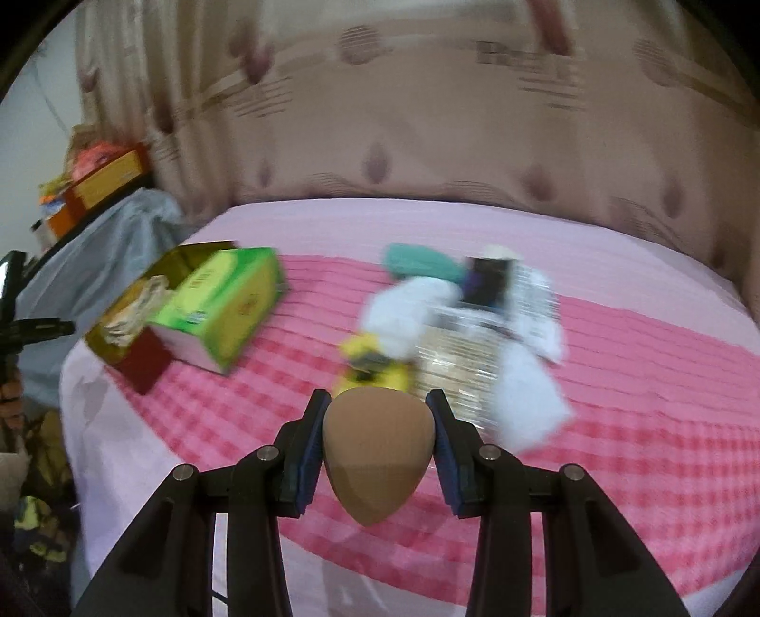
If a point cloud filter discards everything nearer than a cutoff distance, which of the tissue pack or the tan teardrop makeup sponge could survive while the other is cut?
the tissue pack
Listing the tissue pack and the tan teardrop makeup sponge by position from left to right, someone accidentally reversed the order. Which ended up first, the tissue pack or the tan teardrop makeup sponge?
the tan teardrop makeup sponge
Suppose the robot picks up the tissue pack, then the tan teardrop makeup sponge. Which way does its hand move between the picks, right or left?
right
